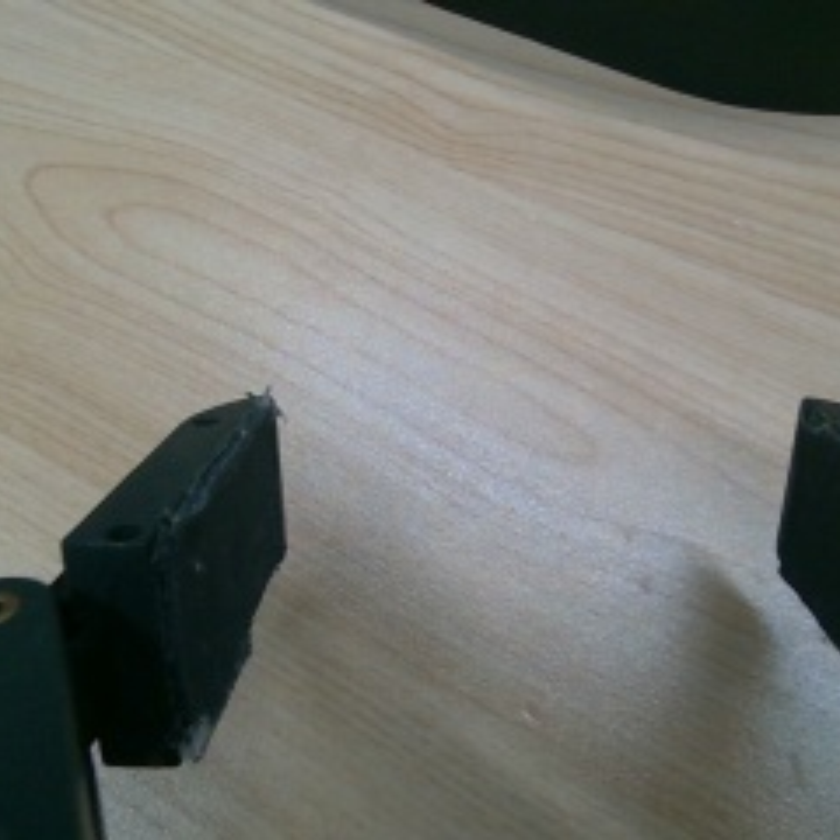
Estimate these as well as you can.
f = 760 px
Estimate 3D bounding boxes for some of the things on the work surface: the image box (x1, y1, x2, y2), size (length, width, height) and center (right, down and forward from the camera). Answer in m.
1. black plastic object: [56, 396, 287, 766]; [0.046, 0.014, 0.036]; [-0.027, 0.017, 0.094] m

